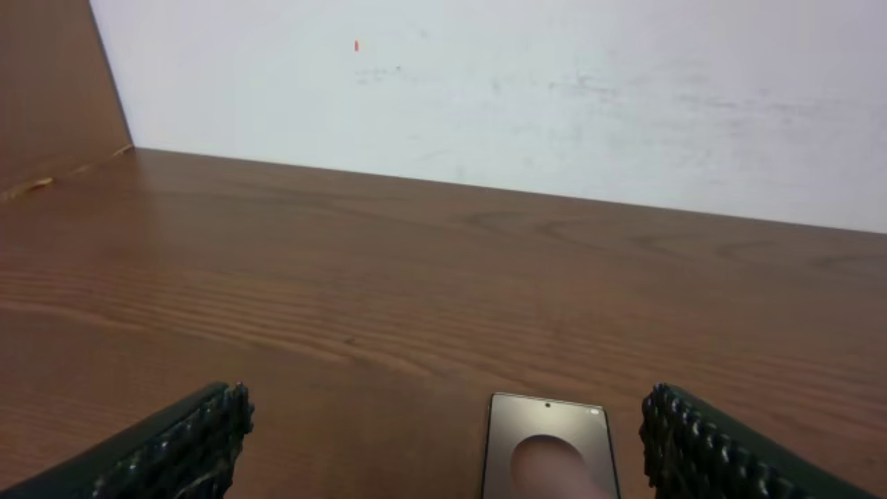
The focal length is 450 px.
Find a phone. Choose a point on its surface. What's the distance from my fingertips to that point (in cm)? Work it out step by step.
Where the fingertips would meet: pixel (442, 409), depth ≈ 9.5 cm
Phone: pixel (549, 462), depth ≈ 27.0 cm
Forward = object depth − fingertip depth = 27.0 − 9.5 = 17.5 cm
Right of the fingertips ≈ 6.3 cm
Down from the fingertips ≈ 9.4 cm
Straight-line distance = √(forward² + right² + down²) = √(17.5² + 6.3² + 9.4²) = 20.8 cm
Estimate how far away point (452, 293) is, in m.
0.408
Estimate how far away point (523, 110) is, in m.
0.559
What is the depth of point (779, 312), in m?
0.411
